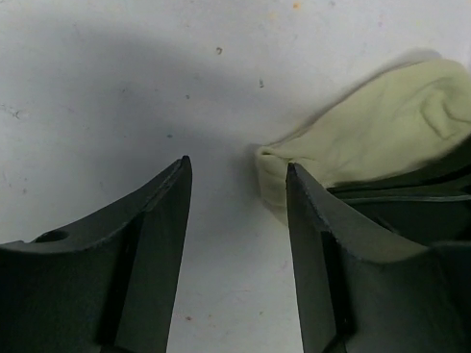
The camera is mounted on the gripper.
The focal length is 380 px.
The lateral correction needed for the cream sock located at (380, 123) is to the right.
Counting only the direction the gripper points, the cream sock located at (380, 123) is ahead of the jaw tips by 5.3 cm.
